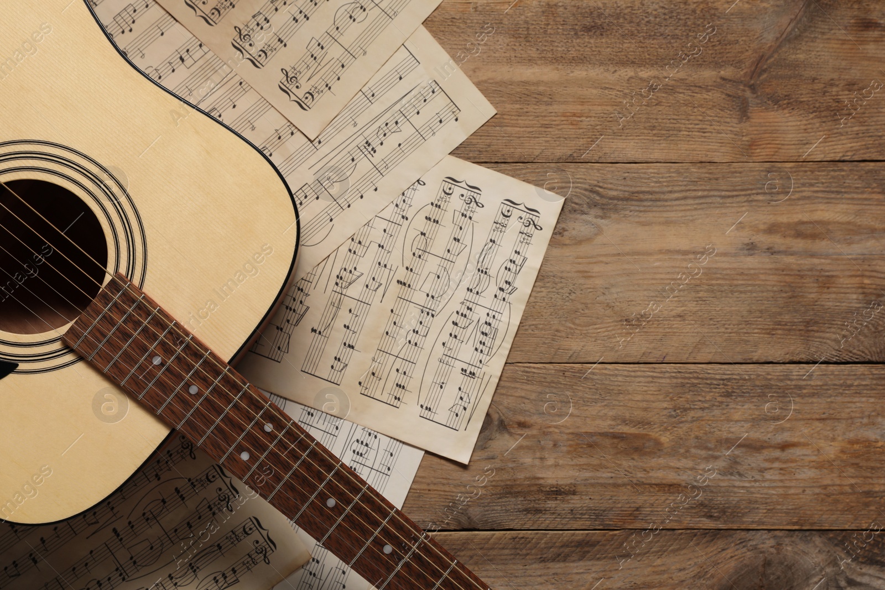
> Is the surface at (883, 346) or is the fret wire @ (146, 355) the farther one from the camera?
surface at (883, 346)
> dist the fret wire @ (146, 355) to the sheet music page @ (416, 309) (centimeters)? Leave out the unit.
20.1
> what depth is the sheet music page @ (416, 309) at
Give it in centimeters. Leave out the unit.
54.2
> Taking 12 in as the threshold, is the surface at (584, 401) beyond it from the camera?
Yes.
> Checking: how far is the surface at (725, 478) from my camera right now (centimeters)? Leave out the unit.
54.7
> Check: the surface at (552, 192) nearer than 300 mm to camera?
No.
